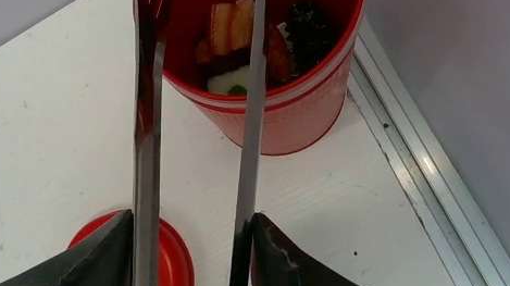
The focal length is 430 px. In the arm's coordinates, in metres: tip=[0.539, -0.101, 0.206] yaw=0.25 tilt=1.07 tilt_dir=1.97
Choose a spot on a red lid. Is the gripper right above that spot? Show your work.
Red lid: at (177, 281)
Where the gripper would land: (266, 237)
Error right in the picture ≈ -0.064 m
Error up in the picture ≈ -0.033 m
Picture right, in the arm's axes = (cos(yaw), sin(yaw)) = (cos(0.25), sin(0.25)) = (0.969, 0.247)
Picture up, in the arm's axes = (-sin(yaw), cos(yaw)) = (-0.247, 0.969)
Move = error right · picture right + error up · picture up = -0.064 · (0.969, 0.247) + (-0.033) · (-0.247, 0.969) = (-0.054, -0.048) m
New position = tip + move = (0.539, -0.101) + (-0.054, -0.048) = (0.485, -0.149) m
Length of the move = √((-0.054)² + (-0.048)²) = 0.072 m
Lined up (within 0.02 m)? 0.072 ≥ 0.02, so no
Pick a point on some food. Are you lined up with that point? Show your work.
Food: at (223, 52)
Where the gripper would land: (266, 237)
Error right in the picture ≈ -0.017 m
Error up in the picture ≈ 0.120 m
Picture right, in the arm's axes = (cos(yaw), sin(yaw)) = (cos(0.25), sin(0.25)) = (0.969, 0.247)
Picture up, in the arm's axes = (-sin(yaw), cos(yaw)) = (-0.247, 0.969)
Move = error right · picture right + error up · picture up = -0.017 · (0.969, 0.247) + 0.120 · (-0.247, 0.969) = (-0.046, 0.112) m
New position = tip + move = (0.539, -0.101) + (-0.046, 0.112) = (0.493, 0.011) m
Length of the move = √((-0.046)² + 0.112²) = 0.121 m
Lined up (within 0.02 m)? 0.121 ≥ 0.02, so no
